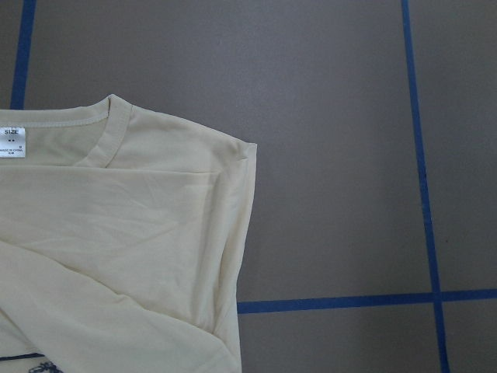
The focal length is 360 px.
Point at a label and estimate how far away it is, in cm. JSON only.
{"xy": [12, 136], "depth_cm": 30.1}
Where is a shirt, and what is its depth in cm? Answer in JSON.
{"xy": [126, 198], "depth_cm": 31.3}
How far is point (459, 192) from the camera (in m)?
0.402
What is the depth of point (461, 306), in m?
0.374
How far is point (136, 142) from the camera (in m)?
0.325
